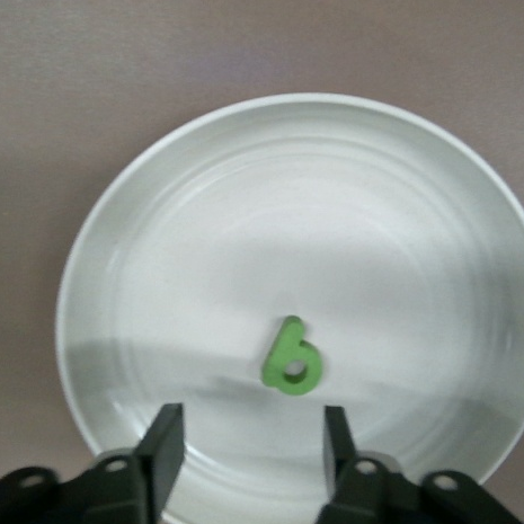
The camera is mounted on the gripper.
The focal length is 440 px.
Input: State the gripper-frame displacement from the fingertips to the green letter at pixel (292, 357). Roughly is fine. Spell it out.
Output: one centimetre to the right, two centimetres up, three centimetres forward
